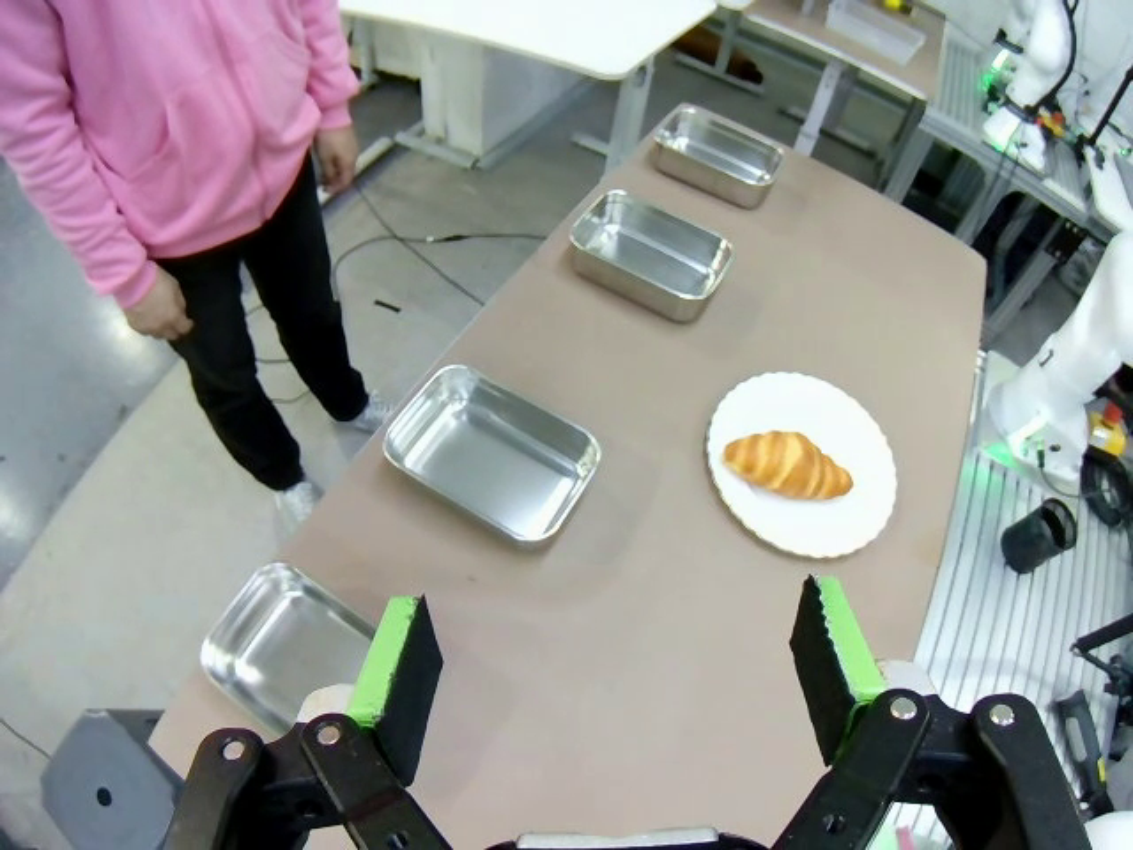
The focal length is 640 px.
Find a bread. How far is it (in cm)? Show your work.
Pixel: (786, 463)
Edges: (784, 496), (790, 432)
Span in pixels = sqrt((790 - 784)**2 + (496 - 432)**2) = 64 px
Real span ~ 6.6 cm
Distance = focal length * real span / span in pixels = 640 * 6.6 / 64 = 66.0 cm
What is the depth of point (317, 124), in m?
0.854
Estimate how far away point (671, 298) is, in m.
0.722
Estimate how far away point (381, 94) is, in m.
2.382
